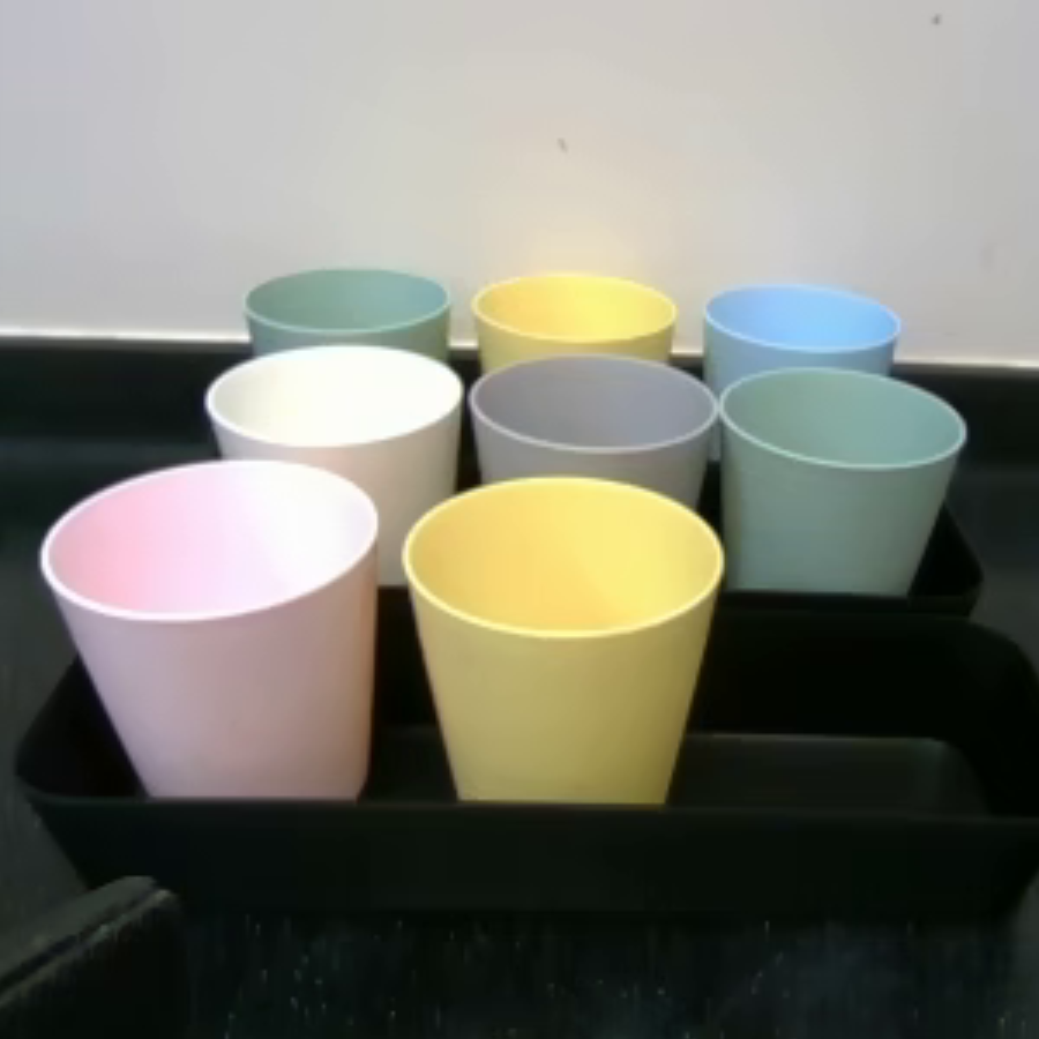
Along the image's vertical axis, the pink cup at pixel (x=206, y=566) is displaced from the green cup at pixel (x=829, y=410) in this direction: down.
If the tray at pixel (x=881, y=774) were picked up and set down at the yellow cup at pixel (x=566, y=569), it would have traveled across the image to the left.
To place the green cup at pixel (x=829, y=410) at the yellow cup at pixel (x=566, y=569), the robot would have to move it horizontally to the left in the image.
from the camera's view, the pink cup at pixel (x=206, y=566) is, relative to the yellow cup at pixel (x=566, y=569), on the left.
the on-screen vertical direction for getting the pink cup at pixel (x=206, y=566) to the tray at pixel (x=881, y=774) is down
Along the image's vertical axis, the yellow cup at pixel (x=566, y=569) is displaced from the tray at pixel (x=881, y=774) in this direction: up.
